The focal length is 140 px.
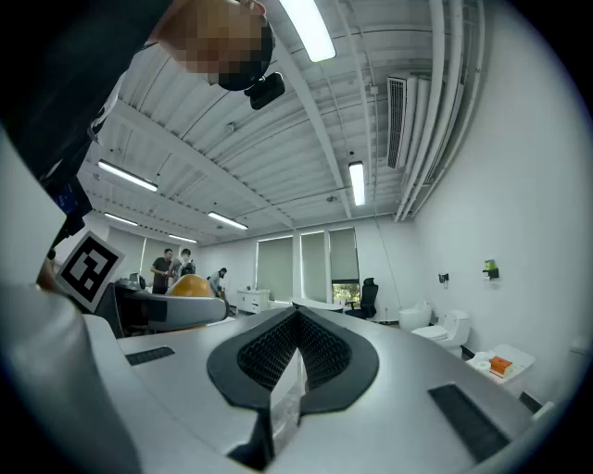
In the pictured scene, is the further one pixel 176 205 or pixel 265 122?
pixel 176 205

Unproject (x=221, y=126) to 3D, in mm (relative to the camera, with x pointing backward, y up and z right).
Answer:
(-1286, 1345, -913)

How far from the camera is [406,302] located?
8.146ft

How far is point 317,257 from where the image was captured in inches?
151.35

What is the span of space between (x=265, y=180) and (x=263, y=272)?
3068mm

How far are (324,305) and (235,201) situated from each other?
3.111 metres

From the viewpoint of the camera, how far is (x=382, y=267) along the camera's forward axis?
296.8 cm

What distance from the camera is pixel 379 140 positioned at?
57.96 inches

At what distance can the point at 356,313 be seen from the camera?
8.242 feet

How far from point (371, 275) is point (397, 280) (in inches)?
24.96

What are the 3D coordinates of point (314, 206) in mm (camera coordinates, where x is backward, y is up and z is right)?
(-3260, 751, 387)

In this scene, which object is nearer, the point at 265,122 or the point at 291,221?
the point at 265,122

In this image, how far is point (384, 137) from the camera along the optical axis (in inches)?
55.77

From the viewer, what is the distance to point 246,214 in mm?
3201

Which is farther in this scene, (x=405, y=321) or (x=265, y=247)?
(x=265, y=247)

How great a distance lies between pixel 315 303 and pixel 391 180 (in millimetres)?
3070

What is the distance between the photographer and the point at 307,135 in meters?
1.507

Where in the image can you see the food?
[191, 286]
